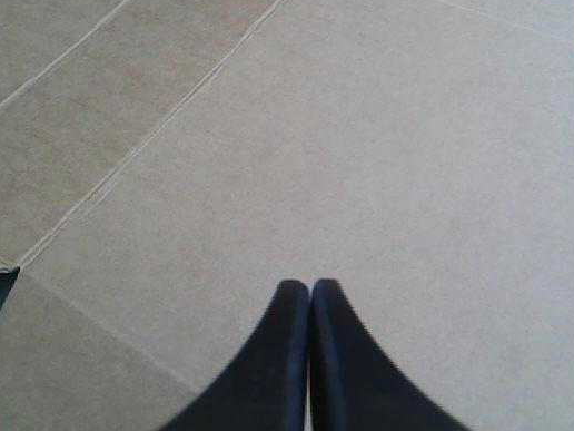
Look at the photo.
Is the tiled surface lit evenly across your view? No, it's brighter toward the right
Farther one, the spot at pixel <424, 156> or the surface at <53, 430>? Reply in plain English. The more distant is the spot at pixel <424, 156>.
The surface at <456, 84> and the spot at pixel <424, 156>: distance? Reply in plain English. 2 inches or so.
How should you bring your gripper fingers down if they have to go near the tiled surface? Slowly, without hitting the tiles
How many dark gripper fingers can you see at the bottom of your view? Two
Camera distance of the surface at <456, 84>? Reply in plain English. Roughly 12 inches from the viewpoint.
